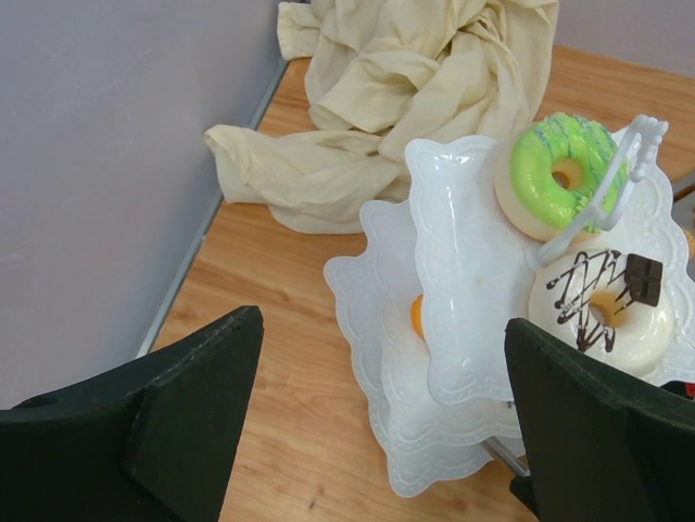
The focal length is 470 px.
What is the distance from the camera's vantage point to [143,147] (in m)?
0.463

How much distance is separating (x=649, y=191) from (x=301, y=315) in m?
0.355

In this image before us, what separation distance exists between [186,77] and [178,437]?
1.561 feet

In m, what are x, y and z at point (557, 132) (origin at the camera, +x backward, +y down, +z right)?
(-0.230, -0.065, 0.107)

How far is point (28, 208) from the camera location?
365 millimetres

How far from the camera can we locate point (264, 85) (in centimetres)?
63.0

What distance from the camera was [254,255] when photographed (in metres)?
0.536

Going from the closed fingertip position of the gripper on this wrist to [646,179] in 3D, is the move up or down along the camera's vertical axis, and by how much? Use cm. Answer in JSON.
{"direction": "up", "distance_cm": 6.4}

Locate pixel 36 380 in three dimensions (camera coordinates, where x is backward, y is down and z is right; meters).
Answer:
(-0.419, 0.102, -0.266)

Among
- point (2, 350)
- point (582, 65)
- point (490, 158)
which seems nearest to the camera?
point (490, 158)

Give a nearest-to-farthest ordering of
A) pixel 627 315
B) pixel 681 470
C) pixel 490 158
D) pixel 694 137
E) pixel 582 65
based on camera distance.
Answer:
1. pixel 681 470
2. pixel 627 315
3. pixel 490 158
4. pixel 694 137
5. pixel 582 65

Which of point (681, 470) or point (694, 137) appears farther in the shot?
point (694, 137)

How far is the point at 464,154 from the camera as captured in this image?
10.32 inches

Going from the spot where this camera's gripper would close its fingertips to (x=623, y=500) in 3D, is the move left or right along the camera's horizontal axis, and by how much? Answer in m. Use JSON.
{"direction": "right", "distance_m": 0.033}

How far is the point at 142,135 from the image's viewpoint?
45.7 cm

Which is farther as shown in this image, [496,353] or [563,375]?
[496,353]

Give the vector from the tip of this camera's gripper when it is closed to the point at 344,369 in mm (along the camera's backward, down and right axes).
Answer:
(-333, 91, -13)

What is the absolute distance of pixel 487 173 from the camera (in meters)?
0.259

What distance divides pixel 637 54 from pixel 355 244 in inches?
17.91

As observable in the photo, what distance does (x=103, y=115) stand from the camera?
407 millimetres

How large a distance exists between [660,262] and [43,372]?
0.472 m

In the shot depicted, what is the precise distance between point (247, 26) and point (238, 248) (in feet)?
0.880

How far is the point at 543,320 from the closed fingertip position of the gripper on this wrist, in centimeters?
11.5

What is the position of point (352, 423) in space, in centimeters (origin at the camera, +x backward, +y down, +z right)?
(-46.4, 16.1, 0.6)

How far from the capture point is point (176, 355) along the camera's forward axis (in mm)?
105

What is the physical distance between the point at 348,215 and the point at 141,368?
1.410ft

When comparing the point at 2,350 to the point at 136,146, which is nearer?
the point at 2,350
